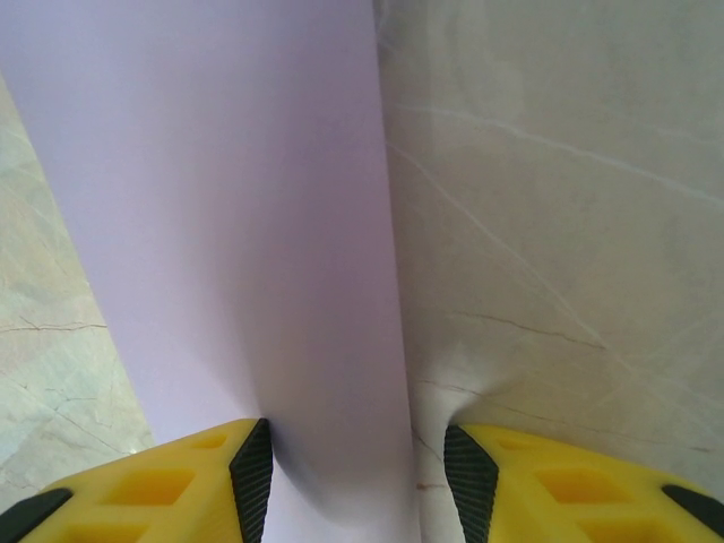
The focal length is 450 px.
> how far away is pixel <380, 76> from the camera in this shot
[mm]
The distance from the camera to pixel <380, 76> is 65mm.
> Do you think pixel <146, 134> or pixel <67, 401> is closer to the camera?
In the comparison between pixel <146, 134> and pixel <67, 401>, the closer to the camera is pixel <146, 134>.
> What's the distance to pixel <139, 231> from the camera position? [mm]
Measured from the camera, pixel <139, 231> is 99mm away.
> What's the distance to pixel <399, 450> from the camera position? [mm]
The camera sees pixel <399, 450> at a depth of 96mm.
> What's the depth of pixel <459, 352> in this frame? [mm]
Pixel <459, 352> sits 81mm from the camera.
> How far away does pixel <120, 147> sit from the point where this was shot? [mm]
Along the camera's viewing axis, pixel <120, 147> is 91mm out.
